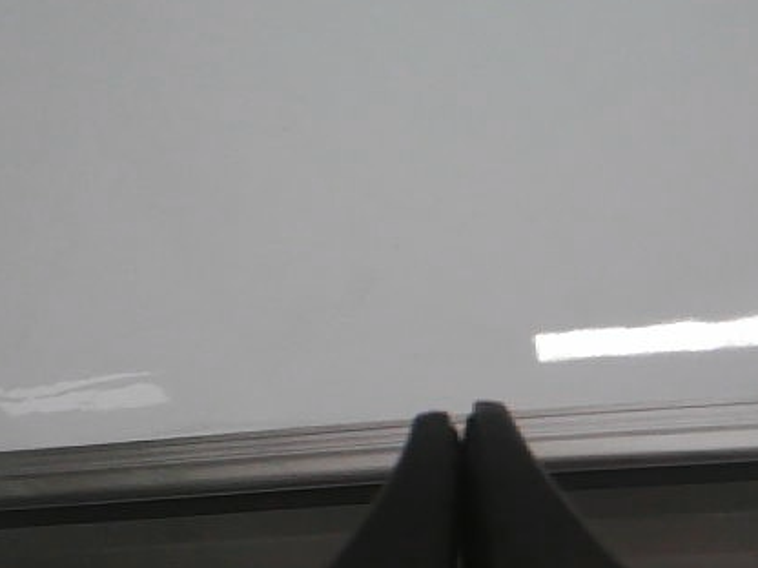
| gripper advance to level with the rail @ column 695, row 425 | 0.16m |
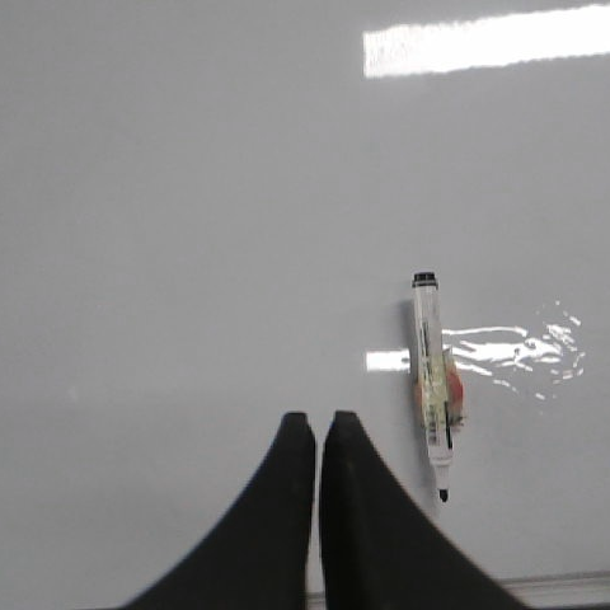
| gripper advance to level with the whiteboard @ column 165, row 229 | 0.31m |
